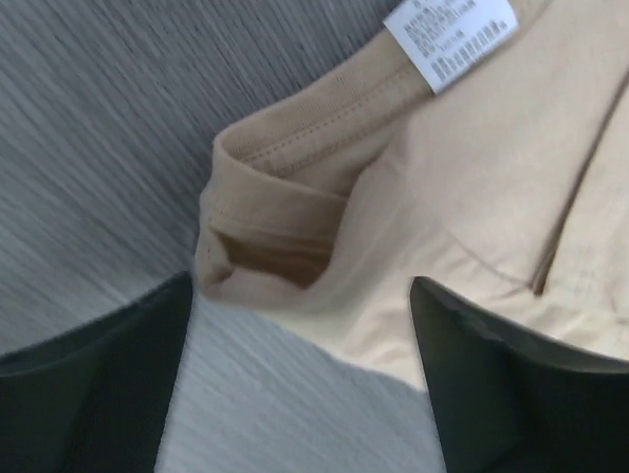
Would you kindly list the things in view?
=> Beige cloth item, white label, dark gripper fingers, grey surface
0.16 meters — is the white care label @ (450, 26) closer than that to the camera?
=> Yes.
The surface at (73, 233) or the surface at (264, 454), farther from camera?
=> surface at (264, 454)
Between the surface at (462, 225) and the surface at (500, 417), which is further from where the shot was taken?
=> surface at (462, 225)
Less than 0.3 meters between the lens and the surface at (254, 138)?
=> Yes.
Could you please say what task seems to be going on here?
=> The gripper seems to be about to grasp or arrange a piece of fabric lying on a flat surface.
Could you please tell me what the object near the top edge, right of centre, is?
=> A white label with printed text
